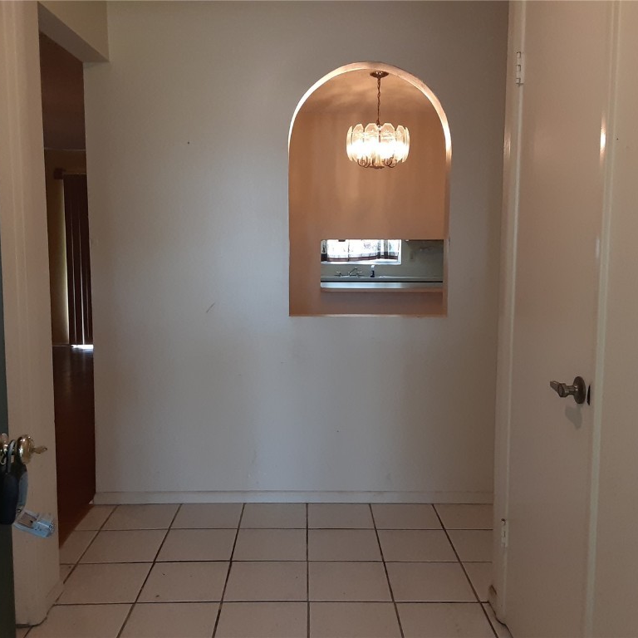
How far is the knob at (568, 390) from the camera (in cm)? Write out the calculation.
Edge pixels: (550, 387), (586, 387)
Real size ≈ 9.1 cm
Apparent size = 586 − 550 = 36 px
Focal length ≈ 660 px
Distance from the camera = focal length × real size ÷ apparent size = 660 × 9.1 ÷ 36 = 166.8 cm
